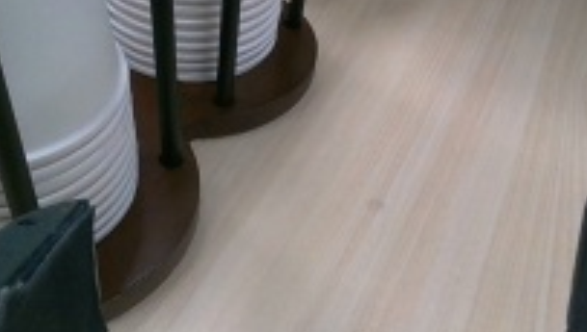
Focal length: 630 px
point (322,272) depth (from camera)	20.7 cm
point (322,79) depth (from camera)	28.2 cm
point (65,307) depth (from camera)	8.4 cm
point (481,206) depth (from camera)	23.8 cm
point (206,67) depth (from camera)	24.5 cm
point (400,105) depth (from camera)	27.6 cm
